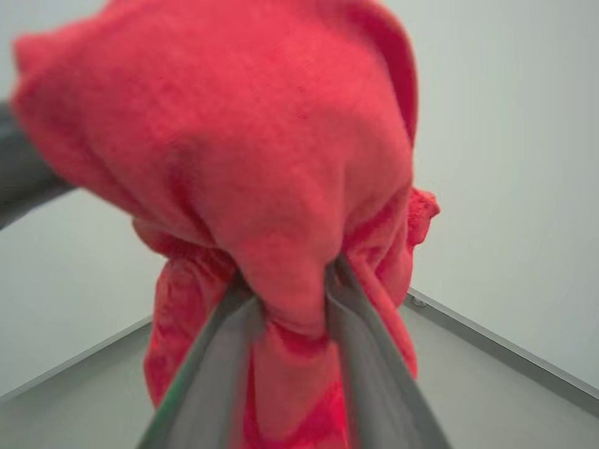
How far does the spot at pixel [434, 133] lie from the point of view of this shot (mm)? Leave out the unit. 565
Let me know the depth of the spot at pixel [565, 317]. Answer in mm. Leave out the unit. 524
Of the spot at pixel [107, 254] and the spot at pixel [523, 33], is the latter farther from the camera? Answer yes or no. no
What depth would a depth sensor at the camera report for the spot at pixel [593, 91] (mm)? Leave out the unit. 406
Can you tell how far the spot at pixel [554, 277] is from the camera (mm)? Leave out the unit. 516
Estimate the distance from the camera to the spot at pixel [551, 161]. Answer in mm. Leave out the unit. 465
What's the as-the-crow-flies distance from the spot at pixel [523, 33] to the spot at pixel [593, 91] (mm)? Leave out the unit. 120
